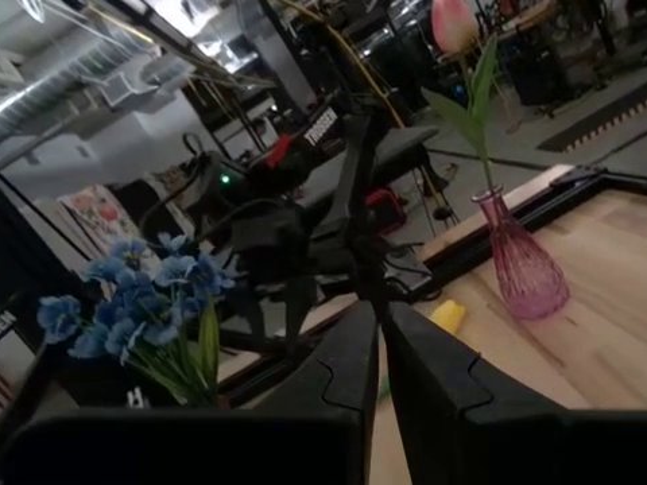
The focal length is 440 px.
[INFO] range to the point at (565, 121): 3.529 m.
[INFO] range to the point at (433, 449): 0.075 m.
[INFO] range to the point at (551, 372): 0.381 m.
